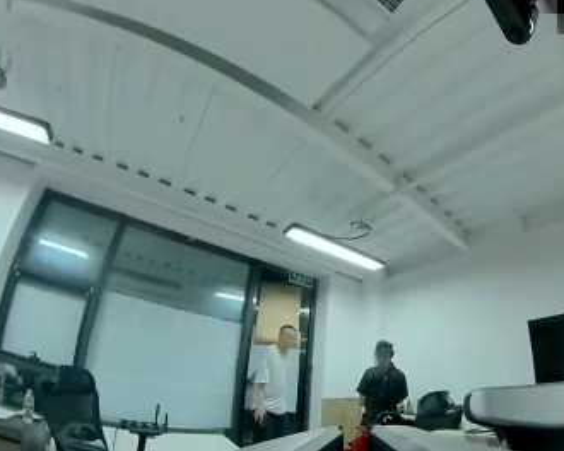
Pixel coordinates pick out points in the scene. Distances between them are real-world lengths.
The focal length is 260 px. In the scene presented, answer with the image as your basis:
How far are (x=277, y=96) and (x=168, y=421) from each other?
3.068 metres

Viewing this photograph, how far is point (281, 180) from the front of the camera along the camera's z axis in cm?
262.7

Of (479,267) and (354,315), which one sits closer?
(479,267)

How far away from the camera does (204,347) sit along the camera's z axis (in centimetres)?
281.5

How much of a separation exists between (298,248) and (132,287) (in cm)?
204.2

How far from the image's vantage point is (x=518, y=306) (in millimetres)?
1979

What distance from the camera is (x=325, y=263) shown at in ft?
12.243

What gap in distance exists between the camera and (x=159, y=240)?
314.0 centimetres

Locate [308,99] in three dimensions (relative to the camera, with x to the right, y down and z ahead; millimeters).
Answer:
(122, -721, 1500)

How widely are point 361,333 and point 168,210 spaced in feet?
9.833

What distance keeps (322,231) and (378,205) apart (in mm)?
975

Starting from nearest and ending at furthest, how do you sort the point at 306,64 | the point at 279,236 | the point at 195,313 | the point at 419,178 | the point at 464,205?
the point at 306,64
the point at 419,178
the point at 464,205
the point at 195,313
the point at 279,236

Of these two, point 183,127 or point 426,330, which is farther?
point 426,330

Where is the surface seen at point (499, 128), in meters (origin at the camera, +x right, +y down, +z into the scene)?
(1.538, -0.846, 1.534)

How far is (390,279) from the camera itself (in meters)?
3.839

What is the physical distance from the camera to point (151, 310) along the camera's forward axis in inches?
108.33

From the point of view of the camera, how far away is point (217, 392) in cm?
261.0

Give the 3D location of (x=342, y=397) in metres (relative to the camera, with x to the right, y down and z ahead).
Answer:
(0.691, 2.212, 2.806)

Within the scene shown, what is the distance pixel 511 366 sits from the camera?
173.5 centimetres

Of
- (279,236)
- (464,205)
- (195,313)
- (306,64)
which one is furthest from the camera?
(279,236)

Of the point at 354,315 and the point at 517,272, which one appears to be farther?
the point at 354,315

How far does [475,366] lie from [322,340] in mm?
2021

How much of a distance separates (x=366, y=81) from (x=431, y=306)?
284.8 centimetres
